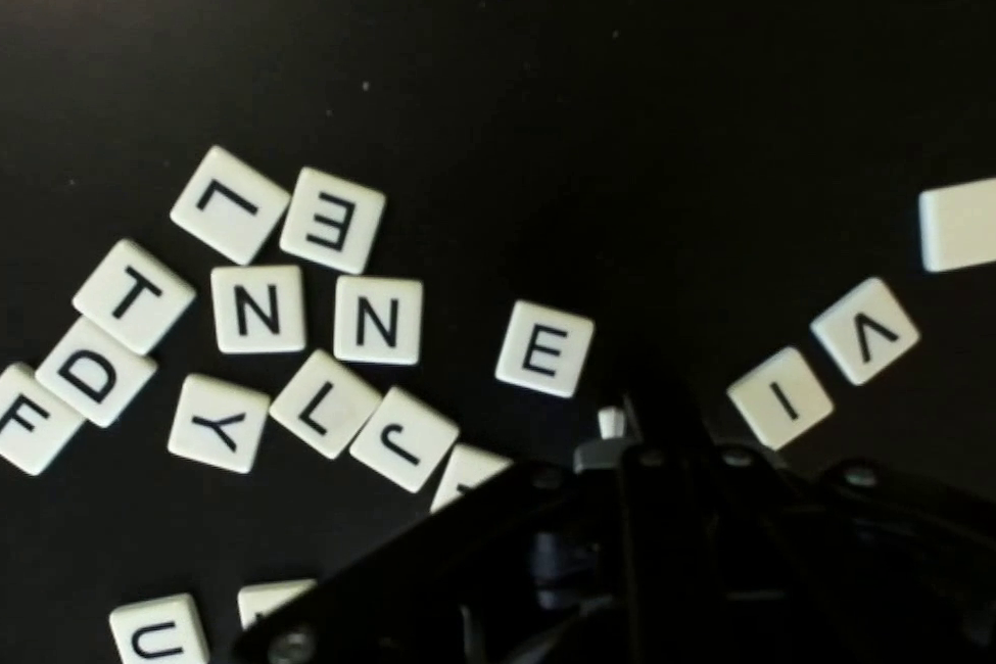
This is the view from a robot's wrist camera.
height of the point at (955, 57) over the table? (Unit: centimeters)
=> 0.0 cm
